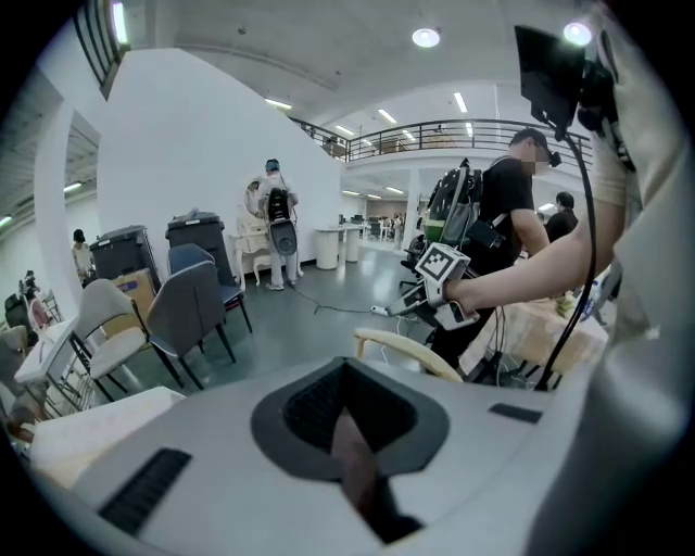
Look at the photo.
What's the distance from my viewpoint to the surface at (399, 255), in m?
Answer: approx. 4.340 metres
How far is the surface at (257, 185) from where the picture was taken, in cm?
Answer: approx. 204.1 centimetres
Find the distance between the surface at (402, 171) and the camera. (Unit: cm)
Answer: approx. 364.5 centimetres
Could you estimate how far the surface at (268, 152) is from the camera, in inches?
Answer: approx. 79.1 inches
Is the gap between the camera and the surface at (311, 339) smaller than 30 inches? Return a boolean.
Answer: false
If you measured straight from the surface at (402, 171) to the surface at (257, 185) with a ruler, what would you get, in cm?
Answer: approx. 347.3 centimetres
